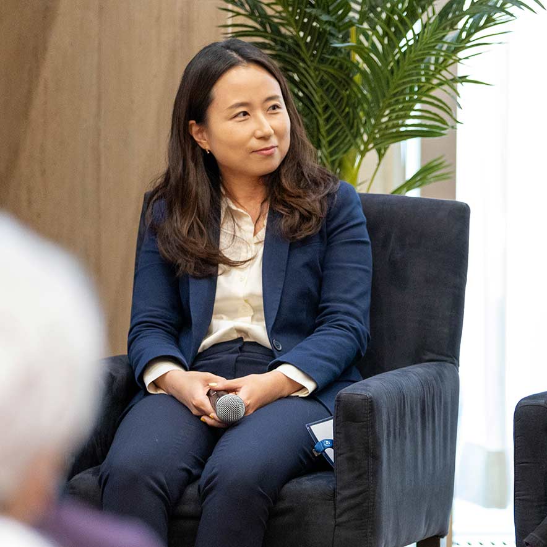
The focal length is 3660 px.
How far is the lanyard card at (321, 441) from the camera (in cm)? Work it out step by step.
Opposite edges: (329, 417), (331, 467)
True span ≈ 9.3 cm
Span in the image = √((331 - 329)² + (467 - 417)²) = 50 px
Distance = focal length × true span / span in the image = 3660 × 9.3 / 50 = 680.8 cm
